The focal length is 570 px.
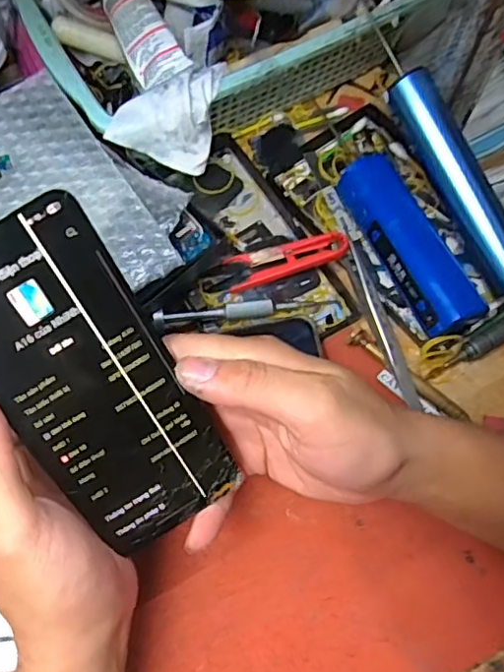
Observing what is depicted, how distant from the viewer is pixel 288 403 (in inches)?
9.45

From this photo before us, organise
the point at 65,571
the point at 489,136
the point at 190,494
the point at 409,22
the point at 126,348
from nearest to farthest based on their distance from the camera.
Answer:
1. the point at 65,571
2. the point at 126,348
3. the point at 190,494
4. the point at 409,22
5. the point at 489,136

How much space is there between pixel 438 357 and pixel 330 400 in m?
0.17

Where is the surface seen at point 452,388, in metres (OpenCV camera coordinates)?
(0.129, 0.035, 0.380)

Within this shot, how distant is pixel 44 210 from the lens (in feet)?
0.72

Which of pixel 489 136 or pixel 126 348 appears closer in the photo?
pixel 126 348

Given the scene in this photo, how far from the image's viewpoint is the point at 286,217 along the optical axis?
420mm

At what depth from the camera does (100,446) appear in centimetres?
25.1

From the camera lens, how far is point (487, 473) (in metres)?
0.27

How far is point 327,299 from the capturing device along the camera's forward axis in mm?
398

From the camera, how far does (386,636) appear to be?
311mm

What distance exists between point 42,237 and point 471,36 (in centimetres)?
27.8

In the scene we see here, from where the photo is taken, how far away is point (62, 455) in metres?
0.24

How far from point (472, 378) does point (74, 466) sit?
10.32 inches

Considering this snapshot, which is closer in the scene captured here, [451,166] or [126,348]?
[126,348]

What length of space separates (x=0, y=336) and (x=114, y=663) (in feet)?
0.51

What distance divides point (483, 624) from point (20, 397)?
0.28 meters

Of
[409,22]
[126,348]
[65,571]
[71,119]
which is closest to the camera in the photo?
[65,571]

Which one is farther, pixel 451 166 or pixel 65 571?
pixel 451 166

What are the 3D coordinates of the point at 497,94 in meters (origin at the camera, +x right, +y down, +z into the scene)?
(0.233, -0.228, 0.594)

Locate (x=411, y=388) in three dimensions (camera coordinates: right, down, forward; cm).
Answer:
(9.9, 3.3, 36.4)

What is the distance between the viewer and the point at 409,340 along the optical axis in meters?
0.39

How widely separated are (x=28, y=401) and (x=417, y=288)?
9.80 inches
